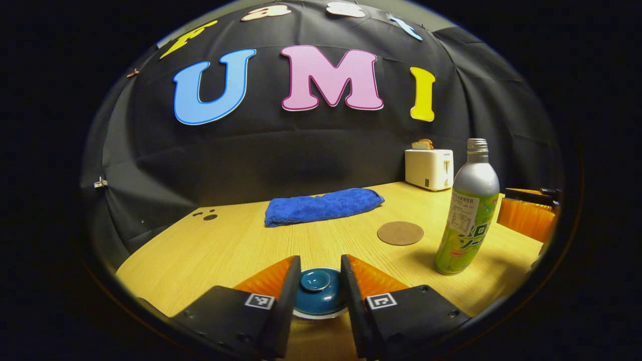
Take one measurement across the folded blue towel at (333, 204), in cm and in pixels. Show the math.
Real size ≈ 33.7 cm
Edges: (265, 214), (384, 198)
Apparent size = √((384 - 265)² + (214 - 198)²) = 120 px
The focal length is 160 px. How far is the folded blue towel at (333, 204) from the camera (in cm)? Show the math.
Depth = focal length · real size / apparent size = 160 · 33.7 / 120 = 44.9 cm
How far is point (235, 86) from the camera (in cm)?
37.4
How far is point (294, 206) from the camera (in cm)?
44.3
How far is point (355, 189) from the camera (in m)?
0.539
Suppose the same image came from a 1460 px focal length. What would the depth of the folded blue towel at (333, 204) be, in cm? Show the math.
Depth = focal length · real size / apparent size = 1460 · 33.7 / 120 = 410.0 cm
